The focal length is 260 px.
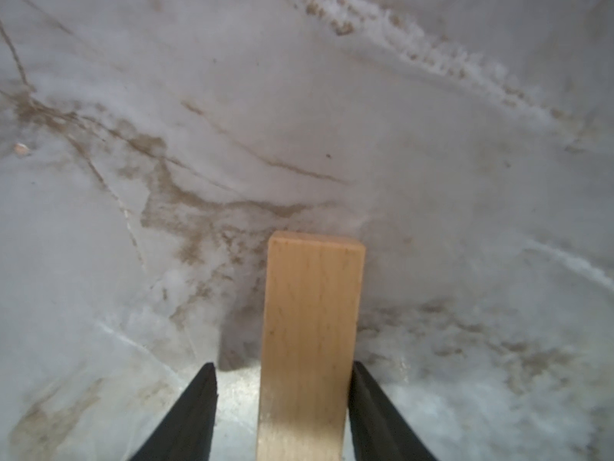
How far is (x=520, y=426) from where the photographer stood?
0.340ft

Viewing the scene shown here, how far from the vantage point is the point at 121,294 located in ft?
0.310

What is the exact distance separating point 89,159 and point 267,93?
0.069m

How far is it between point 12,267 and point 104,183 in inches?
2.07

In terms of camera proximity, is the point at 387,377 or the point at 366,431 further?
the point at 387,377

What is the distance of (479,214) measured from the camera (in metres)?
0.092

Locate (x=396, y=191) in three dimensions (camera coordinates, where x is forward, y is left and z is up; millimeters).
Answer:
(91, -30, 12)

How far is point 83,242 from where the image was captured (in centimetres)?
9.1

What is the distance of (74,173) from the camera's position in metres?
0.088

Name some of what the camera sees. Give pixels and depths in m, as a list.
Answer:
- plain wood block (313, 319): 0.083 m

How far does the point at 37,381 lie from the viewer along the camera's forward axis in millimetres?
99

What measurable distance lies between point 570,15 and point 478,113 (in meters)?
0.035

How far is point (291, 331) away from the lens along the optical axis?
0.274 ft

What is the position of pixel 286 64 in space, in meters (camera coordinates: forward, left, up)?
(0.084, 0.007, 0.051)

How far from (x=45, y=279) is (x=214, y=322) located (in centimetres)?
7.0

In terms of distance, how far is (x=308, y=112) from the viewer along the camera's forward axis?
87 millimetres
